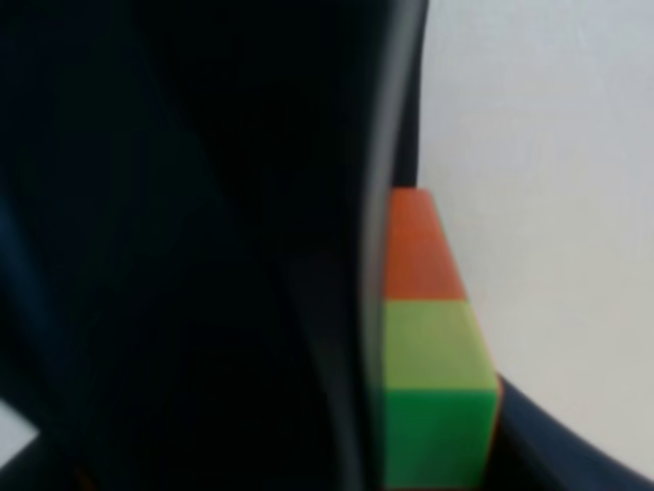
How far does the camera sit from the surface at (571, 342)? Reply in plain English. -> Somewhere near 41.8 centimetres.
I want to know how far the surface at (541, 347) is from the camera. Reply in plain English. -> 41.9 centimetres or so.
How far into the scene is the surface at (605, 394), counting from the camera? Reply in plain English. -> About 39.6 centimetres from the camera.
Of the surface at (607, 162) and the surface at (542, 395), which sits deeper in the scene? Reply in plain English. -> The surface at (607, 162) is the more distant one.
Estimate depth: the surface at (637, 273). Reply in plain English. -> 44.5 centimetres from the camera.
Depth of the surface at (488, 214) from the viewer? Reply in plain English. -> Maybe 46.1 centimetres.
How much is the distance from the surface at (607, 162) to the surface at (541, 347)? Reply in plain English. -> It comes to 17.0 centimetres.
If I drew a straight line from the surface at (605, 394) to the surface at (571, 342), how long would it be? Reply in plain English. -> Somewhere around 3.9 centimetres.
